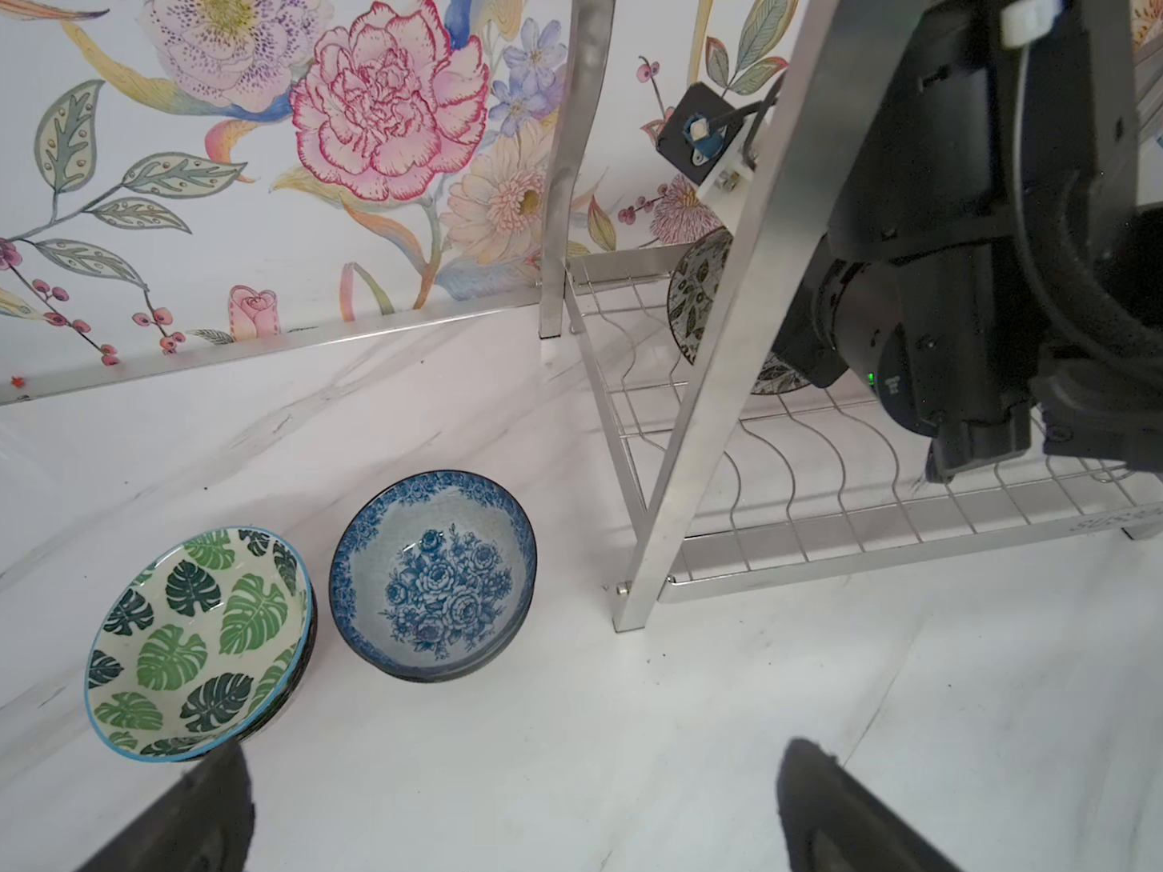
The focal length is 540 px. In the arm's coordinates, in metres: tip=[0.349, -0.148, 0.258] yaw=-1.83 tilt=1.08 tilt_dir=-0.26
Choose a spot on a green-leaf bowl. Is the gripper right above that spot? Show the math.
Green-leaf bowl: pixel (201, 639)
Spot straight below the gripper: (522, 840)
Gap right in the image ≈ -0.197 m
Gap up in the image ≈ 0.098 m
Image right, in the arm's axes = (cos(yaw), sin(yaw)) = (cos(-1.83), sin(-1.83)) = (-0.256, -0.967)
Image up, in the arm's axes = (-sin(yaw), cos(yaw)) = (0.967, -0.256)
Move = gap right * image right + gap up * image up = -0.197 * (-0.256, -0.967) + 0.098 * (0.967, -0.256) = (0.145, 0.165) m
New position = tip + move = (0.349, -0.148) + (0.145, 0.165) = (0.494, 0.017) m
Length of the move = sqrt(0.145^2 + 0.165^2) = 0.220 m
Lined up (within 0.02 m)? 0.220 >= 0.02, so no
